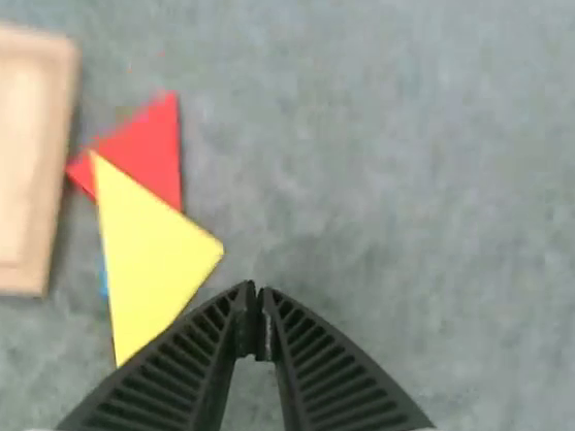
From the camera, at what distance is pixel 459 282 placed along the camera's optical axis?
256mm

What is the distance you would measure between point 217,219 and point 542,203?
0.706 feet

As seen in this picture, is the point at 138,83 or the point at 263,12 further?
the point at 263,12

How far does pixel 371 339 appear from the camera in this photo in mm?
225

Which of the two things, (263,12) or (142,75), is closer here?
(142,75)

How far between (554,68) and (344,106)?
0.208 meters

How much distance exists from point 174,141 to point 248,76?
0.213ft

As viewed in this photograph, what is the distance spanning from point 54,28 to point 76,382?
6.52 inches

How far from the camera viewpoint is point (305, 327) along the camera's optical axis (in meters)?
0.111

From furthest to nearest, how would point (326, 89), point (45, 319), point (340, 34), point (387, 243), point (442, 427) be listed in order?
point (340, 34) > point (326, 89) > point (387, 243) > point (442, 427) > point (45, 319)

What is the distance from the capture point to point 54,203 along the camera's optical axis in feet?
0.632

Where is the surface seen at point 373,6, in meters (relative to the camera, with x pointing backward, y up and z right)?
(-0.321, 0.143, 0.059)

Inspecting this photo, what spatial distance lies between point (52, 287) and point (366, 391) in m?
0.149

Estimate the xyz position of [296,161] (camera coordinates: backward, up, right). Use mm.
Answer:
(-249, 29, 5)

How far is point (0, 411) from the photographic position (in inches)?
6.52

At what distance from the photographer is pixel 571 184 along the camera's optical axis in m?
0.320

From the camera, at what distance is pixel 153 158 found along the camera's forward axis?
0.700 feet

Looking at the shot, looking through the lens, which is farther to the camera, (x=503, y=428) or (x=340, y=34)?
(x=340, y=34)

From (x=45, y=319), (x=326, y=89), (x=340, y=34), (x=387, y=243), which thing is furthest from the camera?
(x=340, y=34)

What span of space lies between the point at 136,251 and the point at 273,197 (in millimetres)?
76

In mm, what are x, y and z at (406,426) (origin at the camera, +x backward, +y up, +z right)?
(-78, -35, 20)

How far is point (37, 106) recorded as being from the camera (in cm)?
20.3

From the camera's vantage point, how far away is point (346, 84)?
0.931 ft
